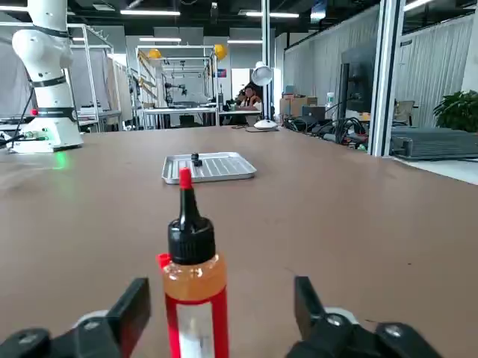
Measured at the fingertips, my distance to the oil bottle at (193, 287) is 1.1 inches.
